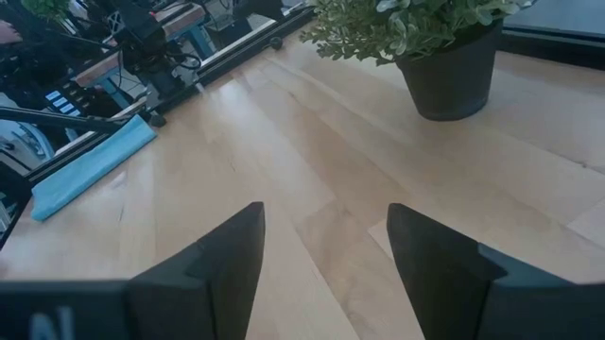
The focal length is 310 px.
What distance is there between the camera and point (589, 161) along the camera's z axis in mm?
203

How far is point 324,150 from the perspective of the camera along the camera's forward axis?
327 mm

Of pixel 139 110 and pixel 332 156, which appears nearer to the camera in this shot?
pixel 332 156

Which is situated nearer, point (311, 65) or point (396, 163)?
point (396, 163)

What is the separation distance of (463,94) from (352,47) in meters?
0.107

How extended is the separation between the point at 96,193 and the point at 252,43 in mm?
425

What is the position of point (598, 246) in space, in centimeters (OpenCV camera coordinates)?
(16.4, 4.4, 16.7)

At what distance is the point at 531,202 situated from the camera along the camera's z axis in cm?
19.9

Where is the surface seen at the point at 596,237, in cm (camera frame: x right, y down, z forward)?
(16.7, 4.0, 17.0)

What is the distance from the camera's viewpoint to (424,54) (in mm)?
220

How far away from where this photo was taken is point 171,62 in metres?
0.634

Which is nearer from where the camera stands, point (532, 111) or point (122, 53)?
point (532, 111)

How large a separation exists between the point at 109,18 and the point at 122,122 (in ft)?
0.645

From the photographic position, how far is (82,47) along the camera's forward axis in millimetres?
1805

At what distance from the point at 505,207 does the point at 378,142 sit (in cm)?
12.7

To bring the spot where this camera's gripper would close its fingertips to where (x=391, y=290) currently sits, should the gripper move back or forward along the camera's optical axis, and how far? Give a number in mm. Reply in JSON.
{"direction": "forward", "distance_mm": 86}

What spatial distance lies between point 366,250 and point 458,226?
0.065 metres

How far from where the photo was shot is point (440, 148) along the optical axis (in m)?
0.264

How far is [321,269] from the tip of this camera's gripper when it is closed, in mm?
131

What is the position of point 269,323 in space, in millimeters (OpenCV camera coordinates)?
(-22, 109, 213)

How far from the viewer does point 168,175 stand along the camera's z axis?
17.03 inches

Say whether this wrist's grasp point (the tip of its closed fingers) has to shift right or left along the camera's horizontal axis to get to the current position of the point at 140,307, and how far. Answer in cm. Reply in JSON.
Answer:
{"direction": "left", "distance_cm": 3.1}

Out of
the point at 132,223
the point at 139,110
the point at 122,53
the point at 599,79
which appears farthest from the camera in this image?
the point at 139,110

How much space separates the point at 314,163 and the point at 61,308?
11.36 inches

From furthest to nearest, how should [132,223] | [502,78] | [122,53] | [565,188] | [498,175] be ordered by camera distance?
[122,53] > [132,223] > [502,78] > [498,175] > [565,188]

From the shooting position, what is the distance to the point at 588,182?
0.633ft

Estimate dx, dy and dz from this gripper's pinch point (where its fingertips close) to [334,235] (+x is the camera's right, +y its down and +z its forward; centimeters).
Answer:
(1.6, 3.6, 13.5)
